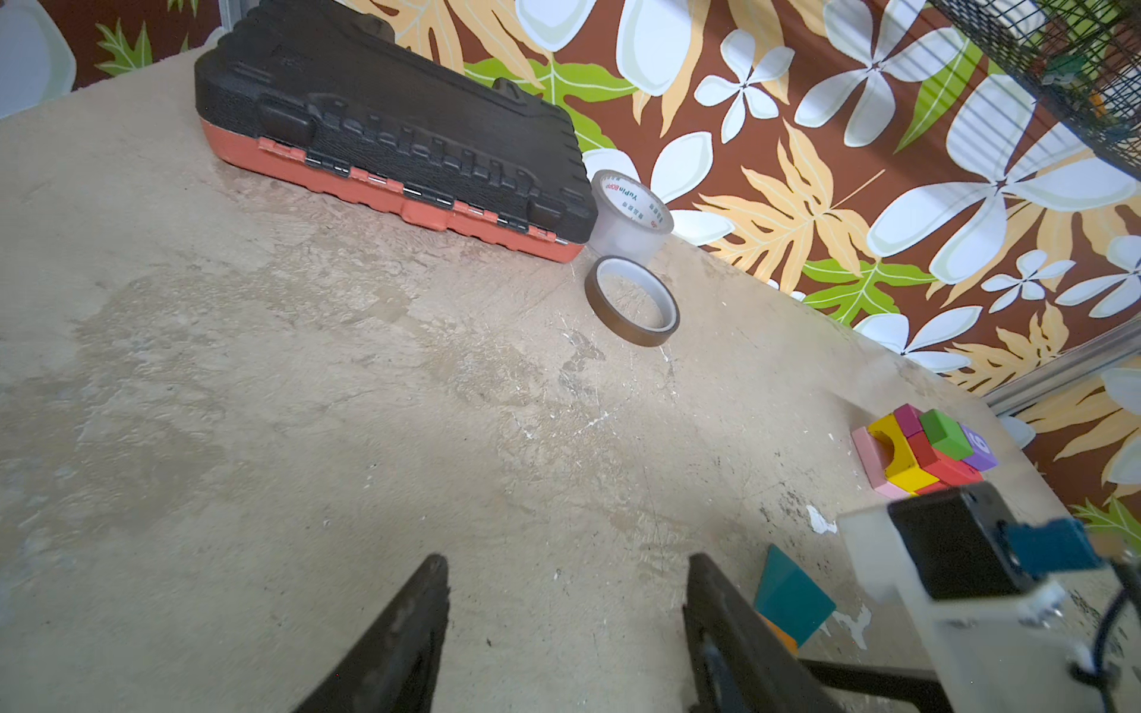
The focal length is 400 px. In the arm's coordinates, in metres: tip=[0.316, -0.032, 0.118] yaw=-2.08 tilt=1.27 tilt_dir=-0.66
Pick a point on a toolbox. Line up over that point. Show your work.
Toolbox: at (396, 129)
Going straight down, the gripper lands at: (452, 662)
Gap right in the image ≈ -0.102 m
Gap up in the image ≈ 0.257 m
Image right, in the arm's axes = (cos(yaw), sin(yaw)) = (cos(-2.08), sin(-2.08)) = (-0.487, -0.873)
Image up, in the arm's axes = (-sin(yaw), cos(yaw)) = (0.873, -0.487)
Move = gap right × image right + gap up × image up = -0.102 × (-0.487, -0.873) + 0.257 × (0.873, -0.487) = (0.274, -0.036) m
Target = tip + move = (0.316, -0.032) + (0.274, -0.036) = (0.590, -0.068) m
Length of the move = √(0.274² + (-0.036)²) = 0.276 m
Lined up to begin with (within 0.02 m)? 0.276 ≥ 0.02, so no
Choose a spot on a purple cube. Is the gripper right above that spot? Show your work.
Purple cube: at (981, 453)
Going straight down, the gripper lands at: (452, 662)
Gap right in the image ≈ 0.406 m
Gap up in the image ≈ 0.144 m
Image right, in the arm's axes = (cos(yaw), sin(yaw)) = (cos(-2.08), sin(-2.08)) = (-0.487, -0.873)
Image up, in the arm's axes = (-sin(yaw), cos(yaw)) = (0.873, -0.487)
Move = gap right × image right + gap up × image up = 0.406 × (-0.487, -0.873) + 0.144 × (0.873, -0.487) = (-0.072, -0.425) m
Target = tip + move = (0.316, -0.032) + (-0.072, -0.425) = (0.244, -0.457) m
Length of the move = √((-0.072)² + (-0.425)²) = 0.431 m
Lined up (within 0.02 m)? 0.431 ≥ 0.02, so no
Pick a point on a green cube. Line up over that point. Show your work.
Green cube: at (941, 432)
Going straight down, the gripper lands at: (452, 662)
Gap right in the image ≈ 0.368 m
Gap up in the image ≈ 0.156 m
Image right, in the arm's axes = (cos(yaw), sin(yaw)) = (cos(-2.08), sin(-2.08)) = (-0.487, -0.873)
Image up, in the arm's axes = (-sin(yaw), cos(yaw)) = (0.873, -0.487)
Move = gap right × image right + gap up × image up = 0.368 × (-0.487, -0.873) + 0.156 × (0.873, -0.487) = (-0.043, -0.397) m
Target = tip + move = (0.316, -0.032) + (-0.043, -0.397) = (0.273, -0.429) m
Length of the move = √((-0.043)² + (-0.397)²) = 0.399 m
Lined up to begin with (within 0.02 m)? 0.399 ≥ 0.02, so no
